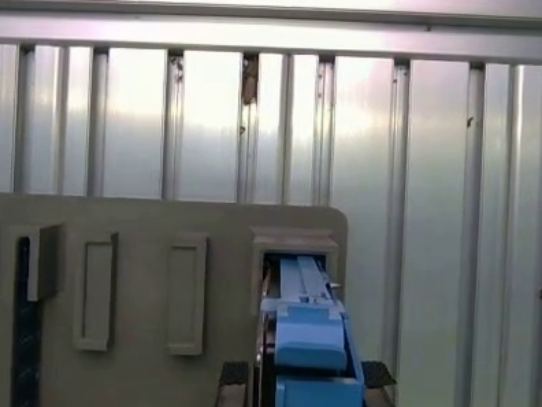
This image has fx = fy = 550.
depth reading for pixel [527, 151] (millimetres) ... 287
estimated 3D distance, pixel [54, 95] to pixel [207, 155] (millimetres) ... 88
pixel [95, 184] observed depth (millimetres) ... 289
measured depth of pixel [54, 95] (millimetres) ... 286
